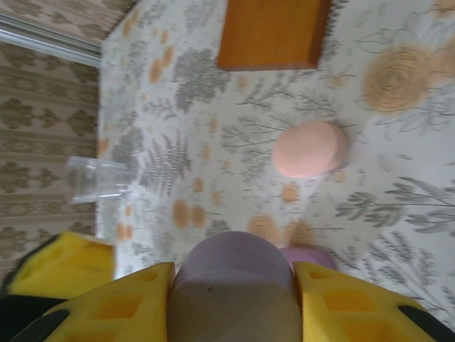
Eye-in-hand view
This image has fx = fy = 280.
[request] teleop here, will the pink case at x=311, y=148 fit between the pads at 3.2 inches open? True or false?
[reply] True
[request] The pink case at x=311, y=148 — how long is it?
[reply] About 2.4 inches
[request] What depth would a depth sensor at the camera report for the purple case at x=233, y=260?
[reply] About 3.0 inches
